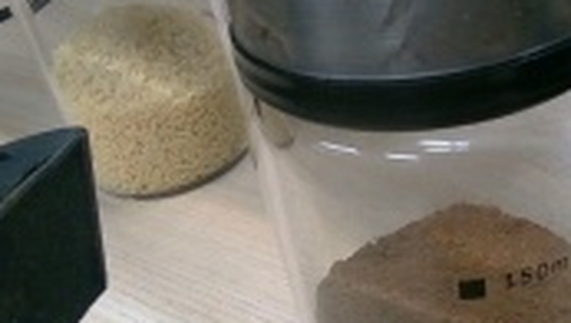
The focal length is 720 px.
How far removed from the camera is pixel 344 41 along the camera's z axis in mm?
79

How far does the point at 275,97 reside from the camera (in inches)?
3.58

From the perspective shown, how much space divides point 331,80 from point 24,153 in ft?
0.11

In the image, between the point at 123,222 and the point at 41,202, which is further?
the point at 123,222

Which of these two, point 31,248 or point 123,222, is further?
point 123,222

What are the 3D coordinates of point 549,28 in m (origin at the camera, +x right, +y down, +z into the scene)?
(0.030, -0.015, 0.078)

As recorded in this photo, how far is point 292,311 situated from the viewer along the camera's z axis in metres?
0.19

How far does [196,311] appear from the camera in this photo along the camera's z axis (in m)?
0.20

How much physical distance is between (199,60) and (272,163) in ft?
0.41

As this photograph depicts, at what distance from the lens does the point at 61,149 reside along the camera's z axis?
3.23 inches

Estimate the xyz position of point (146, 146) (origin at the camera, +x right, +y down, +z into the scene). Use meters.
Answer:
(-0.042, -0.005, 0.229)

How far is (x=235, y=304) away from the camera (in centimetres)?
19.4

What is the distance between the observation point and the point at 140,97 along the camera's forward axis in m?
0.22

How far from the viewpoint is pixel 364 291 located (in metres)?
0.10

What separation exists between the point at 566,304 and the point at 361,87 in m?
0.05

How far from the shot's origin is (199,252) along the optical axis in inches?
8.44

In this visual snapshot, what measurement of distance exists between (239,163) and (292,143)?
0.15m

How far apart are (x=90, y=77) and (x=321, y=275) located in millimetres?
132

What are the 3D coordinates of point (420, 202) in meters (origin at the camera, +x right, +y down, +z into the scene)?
(0.017, 0.005, 0.089)
